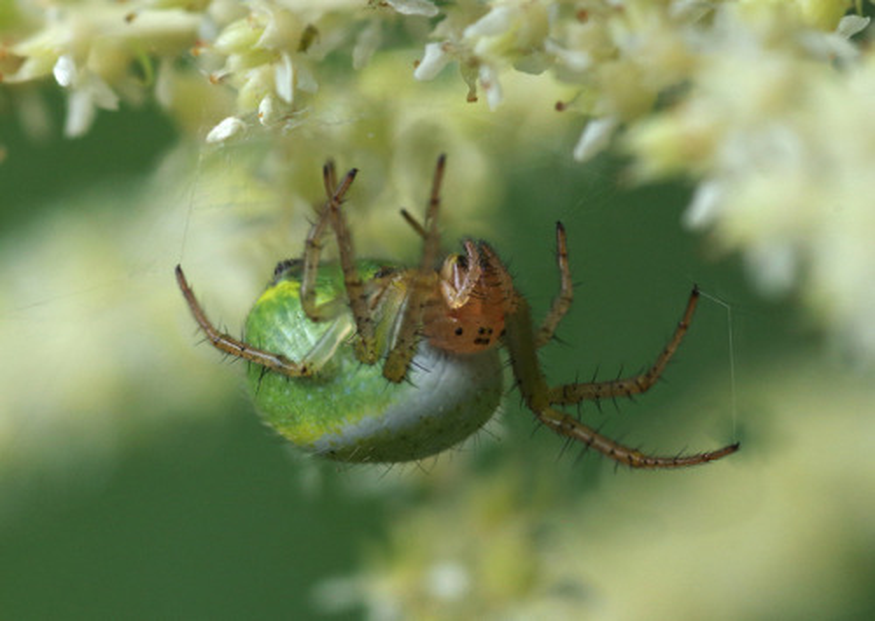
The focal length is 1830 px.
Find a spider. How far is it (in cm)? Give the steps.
Pixel: (412, 350)
Endpoints: (191, 308), (737, 445)
Apparent size = √((737 - 191)² + (445 - 308)²) = 563 px
Physical size ≈ 1.3 cm
Depth = focal length · physical size / apparent size = 1830 · 1.3 / 563 = 4.2 cm
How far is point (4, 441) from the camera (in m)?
0.050
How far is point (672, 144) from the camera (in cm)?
3.9
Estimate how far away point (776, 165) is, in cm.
3.8
